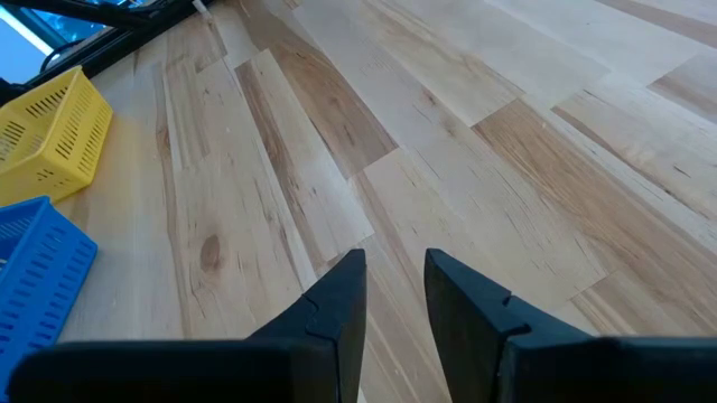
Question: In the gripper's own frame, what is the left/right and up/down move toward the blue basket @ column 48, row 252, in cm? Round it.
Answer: left: 24 cm; down: 7 cm

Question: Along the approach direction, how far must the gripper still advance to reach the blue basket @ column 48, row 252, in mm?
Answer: 138 mm

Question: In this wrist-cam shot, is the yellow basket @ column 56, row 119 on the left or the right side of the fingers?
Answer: left

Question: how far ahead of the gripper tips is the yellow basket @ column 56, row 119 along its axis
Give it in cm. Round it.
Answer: 26 cm

